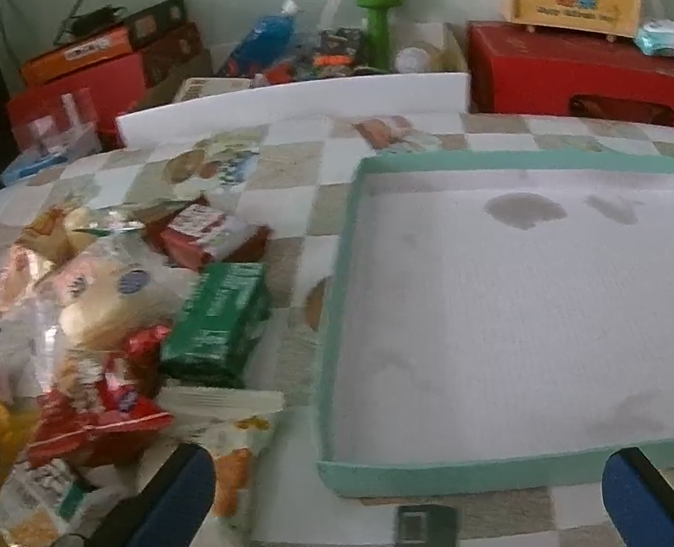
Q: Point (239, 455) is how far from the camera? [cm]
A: 17.7 cm
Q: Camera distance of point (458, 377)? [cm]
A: 20.8 cm
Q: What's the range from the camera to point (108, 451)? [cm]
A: 17.8 cm
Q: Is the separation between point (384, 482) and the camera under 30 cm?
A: Yep
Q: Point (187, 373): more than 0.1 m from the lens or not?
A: Yep
